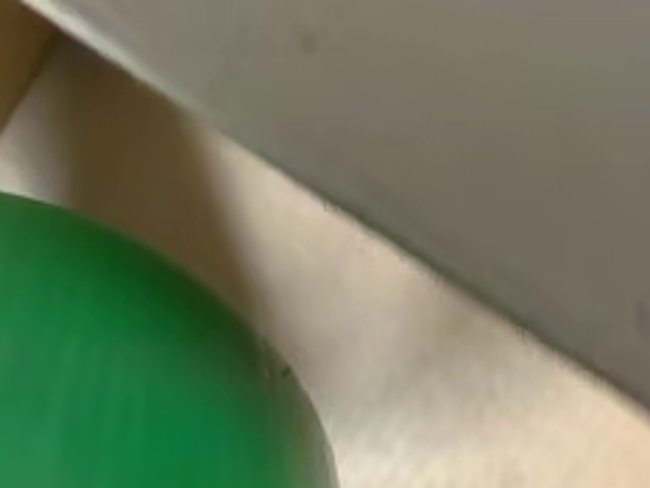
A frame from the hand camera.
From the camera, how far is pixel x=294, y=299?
16.8 cm.
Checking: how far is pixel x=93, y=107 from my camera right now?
16.8 cm.
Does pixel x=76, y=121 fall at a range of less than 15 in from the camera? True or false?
True.
